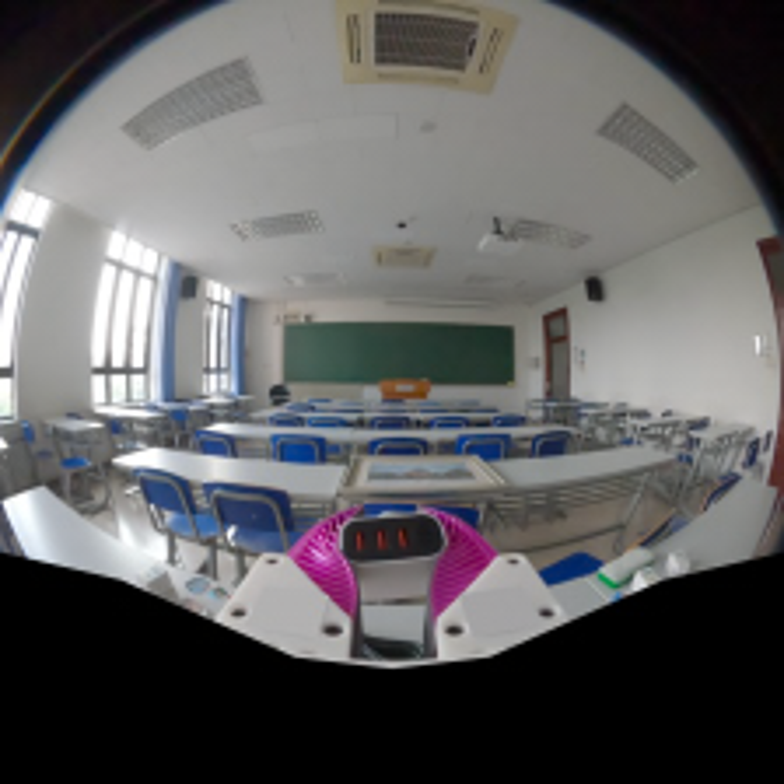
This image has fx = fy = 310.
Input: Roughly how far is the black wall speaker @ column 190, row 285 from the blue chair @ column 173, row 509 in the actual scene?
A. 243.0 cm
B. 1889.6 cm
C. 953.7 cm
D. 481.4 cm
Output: D.
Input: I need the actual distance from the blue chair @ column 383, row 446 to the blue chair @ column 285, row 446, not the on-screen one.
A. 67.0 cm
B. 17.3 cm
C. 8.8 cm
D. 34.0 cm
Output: A.
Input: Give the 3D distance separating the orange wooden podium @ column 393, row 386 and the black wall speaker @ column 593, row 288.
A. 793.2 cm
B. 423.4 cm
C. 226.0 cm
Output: B.
